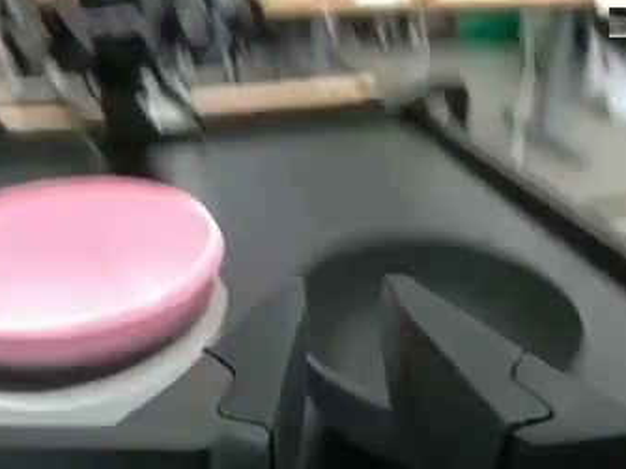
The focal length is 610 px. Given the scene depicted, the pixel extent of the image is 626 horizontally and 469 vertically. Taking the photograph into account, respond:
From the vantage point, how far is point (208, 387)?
0.065 m

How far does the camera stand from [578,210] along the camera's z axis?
534 millimetres

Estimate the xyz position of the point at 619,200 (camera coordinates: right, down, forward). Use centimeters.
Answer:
(123.1, -13.9, 247.0)

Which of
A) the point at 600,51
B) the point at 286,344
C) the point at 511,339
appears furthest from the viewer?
the point at 600,51

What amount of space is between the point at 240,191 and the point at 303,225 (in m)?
0.094

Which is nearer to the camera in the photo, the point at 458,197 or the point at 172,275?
the point at 172,275

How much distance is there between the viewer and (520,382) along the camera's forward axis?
2.67 inches

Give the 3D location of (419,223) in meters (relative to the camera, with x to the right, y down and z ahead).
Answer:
(0.094, -0.011, 0.539)

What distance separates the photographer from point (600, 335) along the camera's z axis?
16.12 inches

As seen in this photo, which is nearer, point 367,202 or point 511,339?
point 511,339

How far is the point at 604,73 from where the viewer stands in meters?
3.270

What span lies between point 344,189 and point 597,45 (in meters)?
3.178

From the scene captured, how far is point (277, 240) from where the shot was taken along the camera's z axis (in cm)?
51.2

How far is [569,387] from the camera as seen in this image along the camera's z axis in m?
0.068

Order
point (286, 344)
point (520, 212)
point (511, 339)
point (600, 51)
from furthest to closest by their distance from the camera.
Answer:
point (600, 51)
point (520, 212)
point (511, 339)
point (286, 344)

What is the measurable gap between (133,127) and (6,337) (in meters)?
0.500

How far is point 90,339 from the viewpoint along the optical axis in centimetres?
24.9

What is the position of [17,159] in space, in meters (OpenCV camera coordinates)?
(-0.277, -0.070, 0.543)

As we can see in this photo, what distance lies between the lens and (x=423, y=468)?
3.36 inches

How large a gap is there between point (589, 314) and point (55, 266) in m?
0.352

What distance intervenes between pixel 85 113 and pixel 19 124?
0.086m

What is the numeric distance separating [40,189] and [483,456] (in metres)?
0.327
